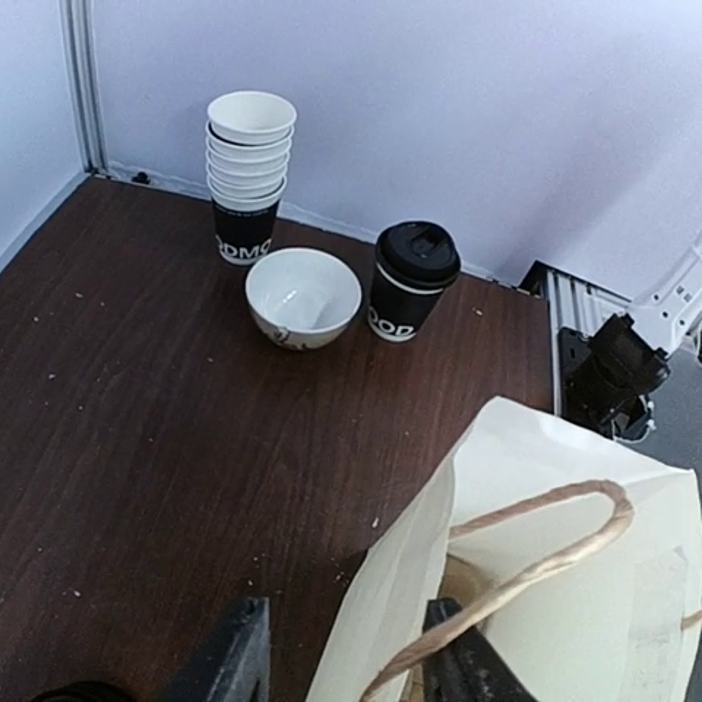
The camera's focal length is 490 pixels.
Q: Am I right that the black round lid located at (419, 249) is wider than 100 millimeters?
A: No
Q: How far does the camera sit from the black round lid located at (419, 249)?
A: 472 millimeters
